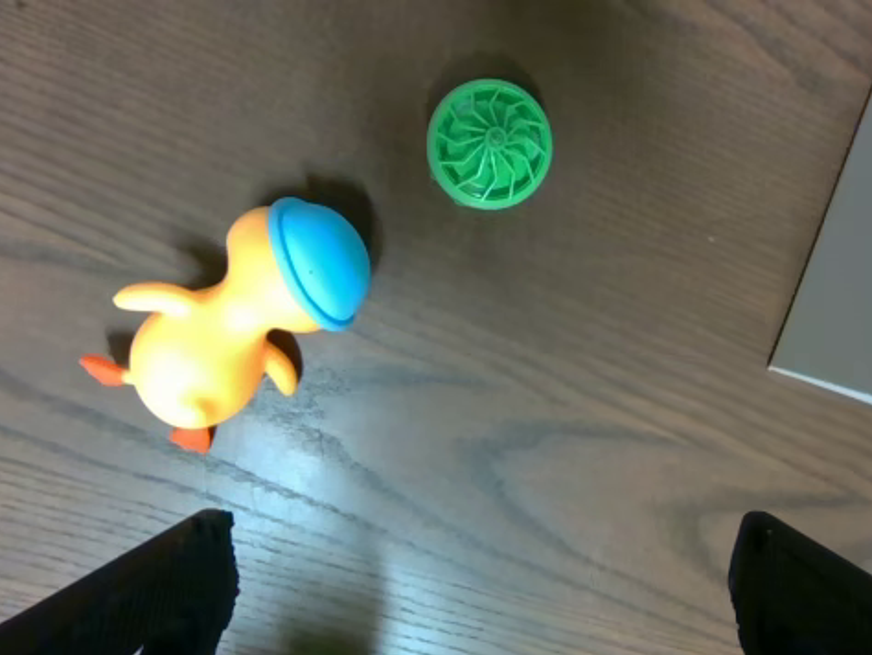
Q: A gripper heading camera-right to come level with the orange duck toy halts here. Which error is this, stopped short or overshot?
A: Overshot
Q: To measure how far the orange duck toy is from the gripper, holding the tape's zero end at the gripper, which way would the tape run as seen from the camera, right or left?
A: Left
